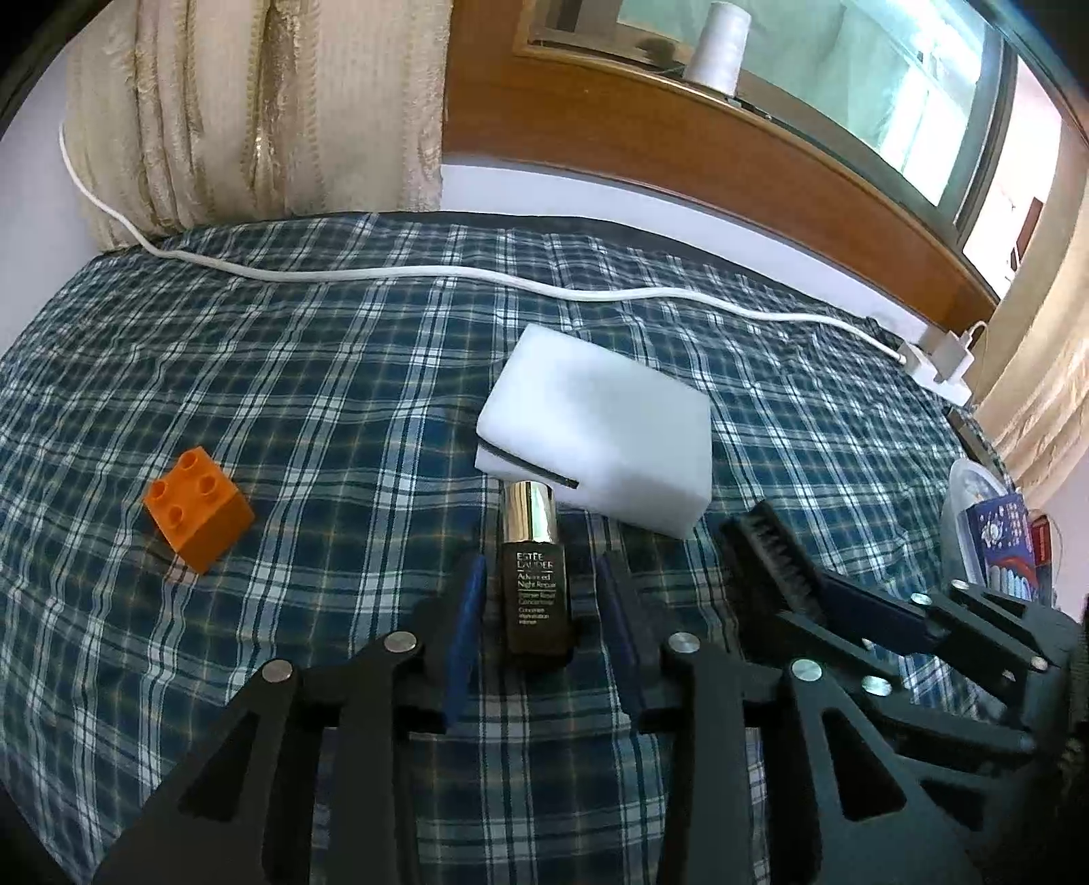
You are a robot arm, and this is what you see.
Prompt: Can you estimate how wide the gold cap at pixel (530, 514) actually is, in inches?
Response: 0.6 in

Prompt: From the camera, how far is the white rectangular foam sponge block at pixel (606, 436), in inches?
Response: 5.2 in

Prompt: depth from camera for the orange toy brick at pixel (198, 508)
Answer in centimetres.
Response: 10.1 cm

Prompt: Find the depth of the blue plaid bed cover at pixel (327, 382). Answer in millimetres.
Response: 170 mm

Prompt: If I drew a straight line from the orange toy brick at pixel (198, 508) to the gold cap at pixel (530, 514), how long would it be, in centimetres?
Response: 11.0 cm

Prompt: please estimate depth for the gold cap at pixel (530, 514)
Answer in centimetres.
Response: 12.7 cm

